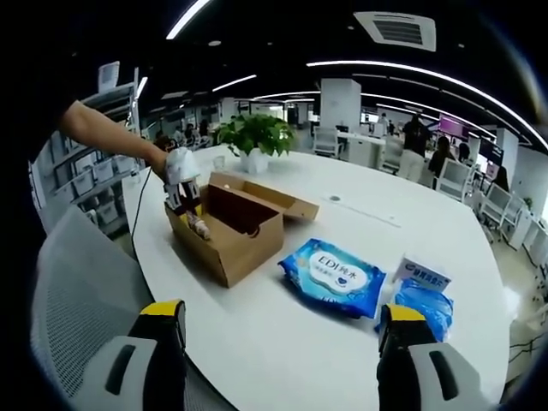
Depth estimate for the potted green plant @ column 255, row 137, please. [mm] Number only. 740
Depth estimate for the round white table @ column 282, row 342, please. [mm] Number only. 219
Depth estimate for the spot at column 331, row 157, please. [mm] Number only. 3255
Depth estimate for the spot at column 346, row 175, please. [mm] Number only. 846
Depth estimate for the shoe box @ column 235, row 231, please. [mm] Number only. 450
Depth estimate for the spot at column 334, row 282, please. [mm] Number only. 274
